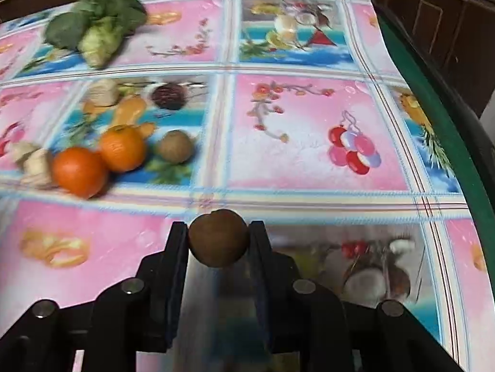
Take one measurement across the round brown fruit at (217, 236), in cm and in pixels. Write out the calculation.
Real span ~ 2.1 cm
Endpoints: (210, 213), (227, 265)
Span in the image = sqrt((227 - 210)**2 + (265 - 213)**2) = 55 px
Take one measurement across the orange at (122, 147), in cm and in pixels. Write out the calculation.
Real span ~ 3.0 cm
Endpoints: (112, 126), (133, 169)
Span in the image = sqrt((133 - 112)**2 + (169 - 126)**2) = 48 px
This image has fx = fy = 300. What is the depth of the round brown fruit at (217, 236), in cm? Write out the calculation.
Depth = focal length * real span / span in the image = 300 * 2.1 / 55 = 11.5 cm
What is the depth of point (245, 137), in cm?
20.0
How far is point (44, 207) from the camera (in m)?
0.168
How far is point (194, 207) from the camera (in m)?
0.164
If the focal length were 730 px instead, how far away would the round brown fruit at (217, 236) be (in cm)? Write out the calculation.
Depth = focal length * real span / span in the image = 730 * 2.1 / 55 = 27.9 cm
